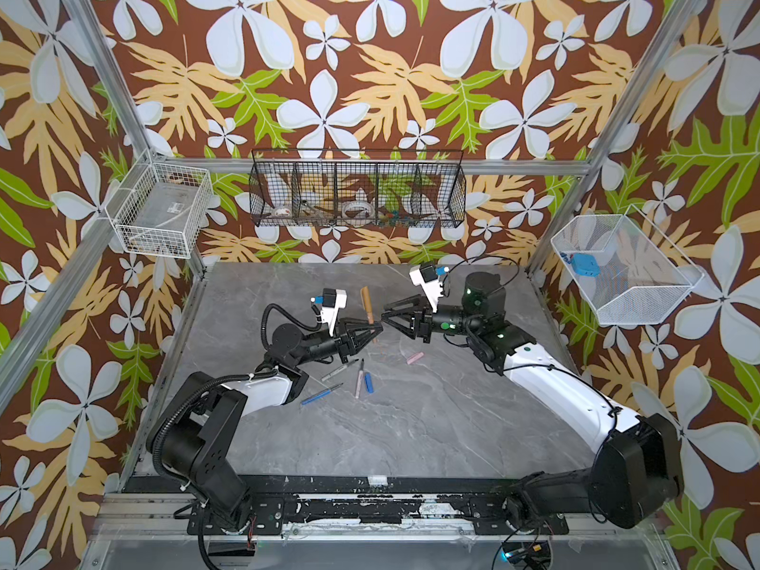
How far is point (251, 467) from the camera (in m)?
0.823
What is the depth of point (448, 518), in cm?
76.3
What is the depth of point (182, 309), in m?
1.172
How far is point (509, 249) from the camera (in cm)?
121.1
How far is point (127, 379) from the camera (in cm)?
87.1
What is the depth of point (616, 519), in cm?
44.2
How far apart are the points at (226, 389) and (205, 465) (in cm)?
10.3
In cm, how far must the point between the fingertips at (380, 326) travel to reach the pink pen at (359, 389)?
27.6
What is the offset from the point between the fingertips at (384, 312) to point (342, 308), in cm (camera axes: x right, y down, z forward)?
-8.5, -0.9, -2.5
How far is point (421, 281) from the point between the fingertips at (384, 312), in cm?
11.0
